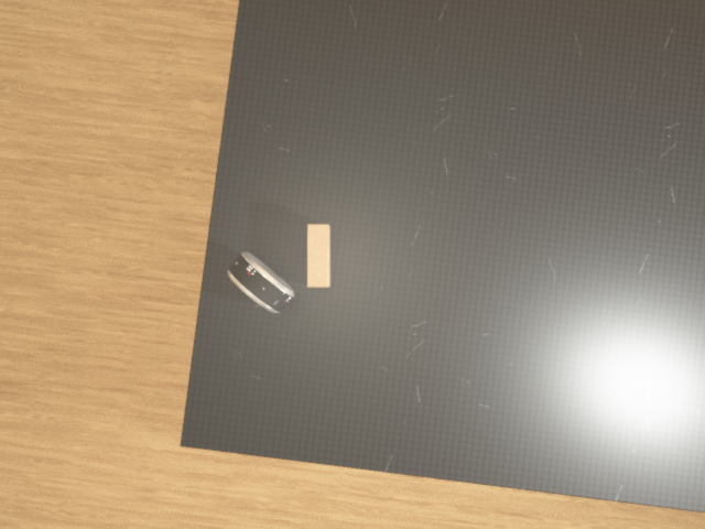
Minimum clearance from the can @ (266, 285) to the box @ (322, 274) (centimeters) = 2 centimeters
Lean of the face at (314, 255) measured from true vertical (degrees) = 90 degrees
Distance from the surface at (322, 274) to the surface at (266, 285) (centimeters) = 8 centimeters
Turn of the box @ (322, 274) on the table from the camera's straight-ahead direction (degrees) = 2 degrees
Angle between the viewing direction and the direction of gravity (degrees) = 2 degrees
